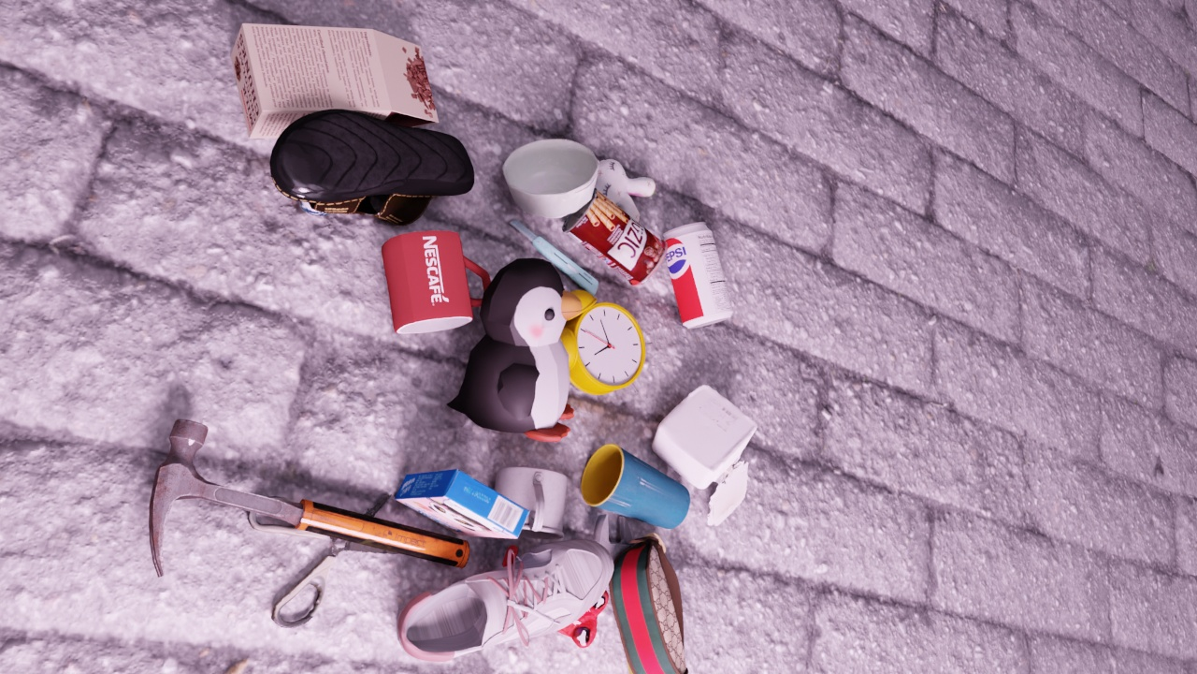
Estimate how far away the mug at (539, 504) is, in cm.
94.1
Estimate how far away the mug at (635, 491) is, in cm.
104.3
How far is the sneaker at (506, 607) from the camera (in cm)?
86.8
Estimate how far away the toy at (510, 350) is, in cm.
93.4
